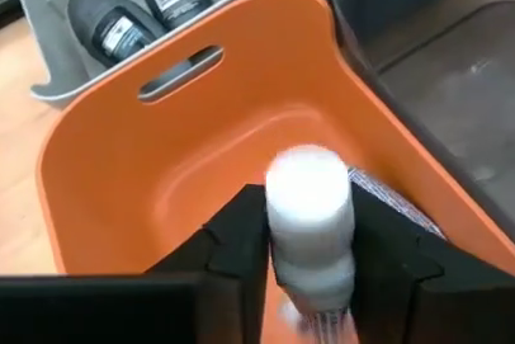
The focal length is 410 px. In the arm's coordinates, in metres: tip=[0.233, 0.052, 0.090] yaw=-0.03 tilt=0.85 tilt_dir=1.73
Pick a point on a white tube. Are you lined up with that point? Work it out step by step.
White tube: pixel (308, 203)
Going straight down, the gripper lands at: (297, 191)
Offset right in the picture ≈ 0.005 m
Offset up in the picture ≈ -0.012 m
Picture right, in the arm's axes = (cos(yaw), sin(yaw)) = (cos(-0.03), sin(-0.03)) = (1.000, -0.030)
Picture up, in the arm's axes = (-sin(yaw), cos(yaw)) = (0.030, 1.000)
Move = offset right × picture right + offset up × picture up = 0.005 × (1.000, -0.030) + (-0.012) × (0.030, 1.000) = (0.005, -0.012) m
New position = tip + move = (0.233, 0.052) + (0.005, -0.012) = (0.238, 0.040) m
Distance to move = √(0.005² + (-0.012)²) = 0.013 m
Lined up (within 0.02 m)? 0.013 < 0.02, so yes
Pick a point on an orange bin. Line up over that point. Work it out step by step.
Orange bin: pixel (155, 179)
Going straight down, the gripper lands at: (297, 191)
Offset right in the picture ≈ -0.089 m
Offset up in the picture ≈ 0.041 m
Picture right, in the arm's axes = (cos(yaw), sin(yaw)) = (cos(-0.03), sin(-0.03)) = (1.000, -0.030)
Picture up, in the arm's axes = (-sin(yaw), cos(yaw)) = (0.030, 1.000)
Move = offset right × picture right + offset up × picture up = -0.089 × (1.000, -0.030) + 0.041 × (0.030, 1.000) = (-0.088, 0.044) m
New position = tip + move = (0.233, 0.052) + (-0.088, 0.044) = (0.145, 0.096) m
Distance to move = √((-0.088)² + 0.044²) = 0.098 m
Lined up already (within 0.02 m)? 0.098 ≥ 0.02, so no
